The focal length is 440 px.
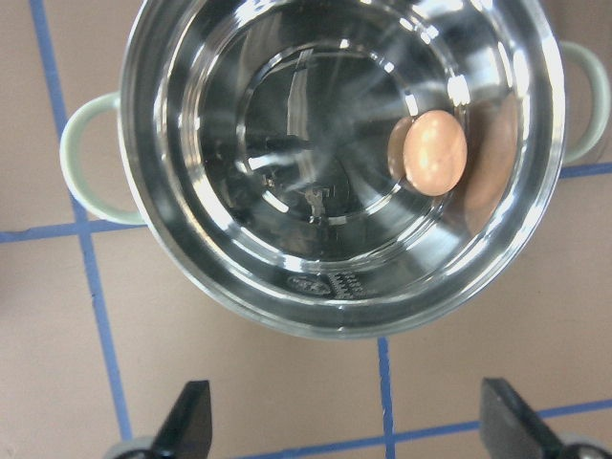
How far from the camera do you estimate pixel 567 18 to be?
36.0 cm

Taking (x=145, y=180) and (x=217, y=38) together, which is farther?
(x=217, y=38)

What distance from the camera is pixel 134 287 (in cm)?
36.5

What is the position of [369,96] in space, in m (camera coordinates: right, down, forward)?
(0.042, -0.095, 0.316)

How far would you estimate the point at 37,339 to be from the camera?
1.199 ft

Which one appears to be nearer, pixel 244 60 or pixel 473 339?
pixel 244 60

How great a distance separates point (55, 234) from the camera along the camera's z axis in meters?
0.352

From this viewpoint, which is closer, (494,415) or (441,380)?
(494,415)

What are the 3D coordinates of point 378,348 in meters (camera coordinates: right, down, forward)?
(0.061, 0.108, 0.397)

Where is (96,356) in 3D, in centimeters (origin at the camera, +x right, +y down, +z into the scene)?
(-18.1, 10.8, 37.3)

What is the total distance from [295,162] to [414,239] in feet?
0.335

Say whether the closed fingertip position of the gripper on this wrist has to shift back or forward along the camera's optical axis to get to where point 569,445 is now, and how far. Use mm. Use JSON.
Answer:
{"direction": "back", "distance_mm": 55}

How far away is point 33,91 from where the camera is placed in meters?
0.331

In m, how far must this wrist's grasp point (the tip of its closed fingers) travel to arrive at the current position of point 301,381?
0.249

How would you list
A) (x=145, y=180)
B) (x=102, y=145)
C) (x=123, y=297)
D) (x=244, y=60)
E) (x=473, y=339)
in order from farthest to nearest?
(x=473, y=339) > (x=123, y=297) > (x=102, y=145) > (x=244, y=60) > (x=145, y=180)

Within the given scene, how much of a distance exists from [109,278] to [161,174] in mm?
165

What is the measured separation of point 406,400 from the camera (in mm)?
409

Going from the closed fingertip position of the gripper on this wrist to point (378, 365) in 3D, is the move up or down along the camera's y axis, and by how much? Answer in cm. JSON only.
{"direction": "down", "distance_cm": 6.6}

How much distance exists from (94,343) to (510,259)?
1.076 ft

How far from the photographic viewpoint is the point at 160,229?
0.233 metres

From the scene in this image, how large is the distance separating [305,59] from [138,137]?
5.38 inches

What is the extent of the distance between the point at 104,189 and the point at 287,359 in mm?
208

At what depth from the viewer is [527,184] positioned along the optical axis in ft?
0.833

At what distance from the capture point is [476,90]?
28.4 centimetres

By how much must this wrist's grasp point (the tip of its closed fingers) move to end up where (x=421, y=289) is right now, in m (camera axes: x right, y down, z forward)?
(0.057, -0.021, 0.113)

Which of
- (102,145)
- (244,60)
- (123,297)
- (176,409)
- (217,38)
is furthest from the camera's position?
(123,297)

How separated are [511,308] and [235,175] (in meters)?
0.275
